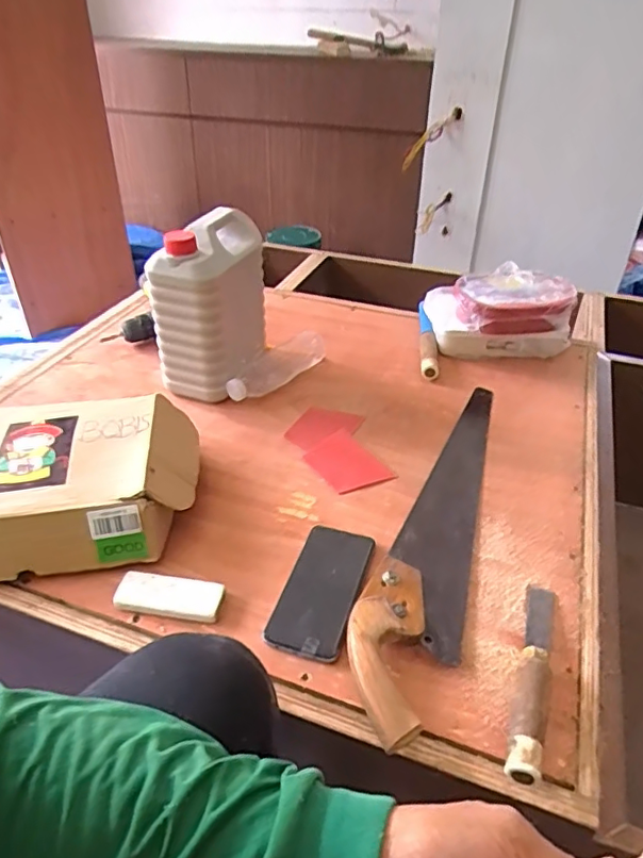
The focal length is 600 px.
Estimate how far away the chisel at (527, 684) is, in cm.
52.8
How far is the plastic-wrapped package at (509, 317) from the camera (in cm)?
97.8
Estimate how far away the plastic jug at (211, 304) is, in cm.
86.4
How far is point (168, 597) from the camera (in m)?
0.586
